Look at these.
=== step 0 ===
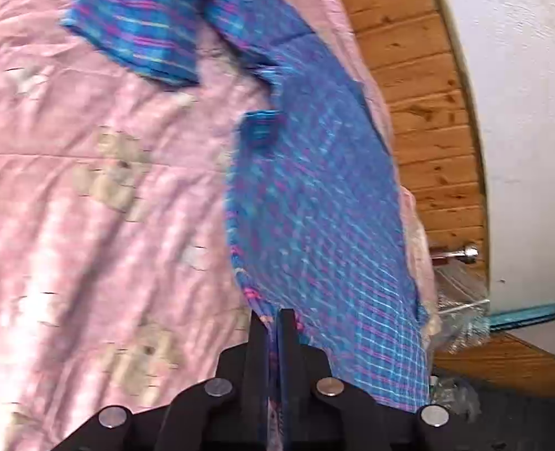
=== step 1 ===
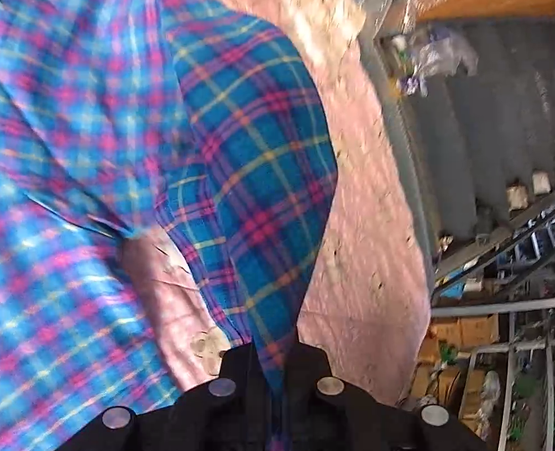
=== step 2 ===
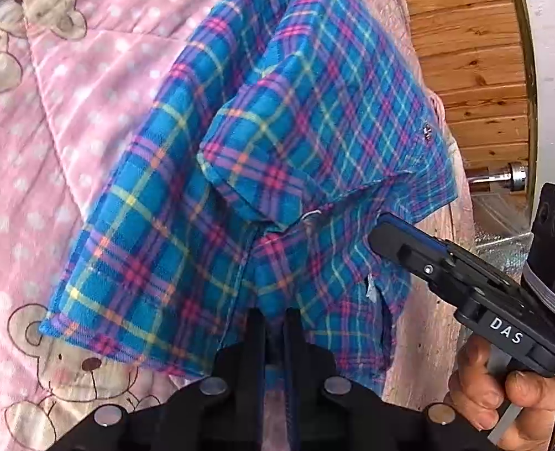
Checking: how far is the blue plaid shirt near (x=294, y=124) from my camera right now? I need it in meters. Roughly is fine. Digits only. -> 0.13
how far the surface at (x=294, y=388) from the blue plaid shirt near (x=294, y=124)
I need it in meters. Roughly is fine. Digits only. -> 0.09
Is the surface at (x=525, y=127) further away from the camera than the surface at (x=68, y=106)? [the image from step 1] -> yes
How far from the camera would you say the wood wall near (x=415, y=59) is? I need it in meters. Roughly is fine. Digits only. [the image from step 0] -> 0.59
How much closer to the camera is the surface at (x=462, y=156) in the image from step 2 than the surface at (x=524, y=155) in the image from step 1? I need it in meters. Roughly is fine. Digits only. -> 0.90
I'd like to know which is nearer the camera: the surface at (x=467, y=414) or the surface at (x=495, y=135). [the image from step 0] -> surface at (x=495, y=135)
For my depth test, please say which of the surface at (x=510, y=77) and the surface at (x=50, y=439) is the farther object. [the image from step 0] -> surface at (x=510, y=77)
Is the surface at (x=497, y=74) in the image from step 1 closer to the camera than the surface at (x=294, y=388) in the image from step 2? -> no
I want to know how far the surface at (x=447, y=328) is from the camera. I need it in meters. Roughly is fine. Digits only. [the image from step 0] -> 1.17
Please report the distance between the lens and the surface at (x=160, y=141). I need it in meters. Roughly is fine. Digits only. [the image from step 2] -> 0.10
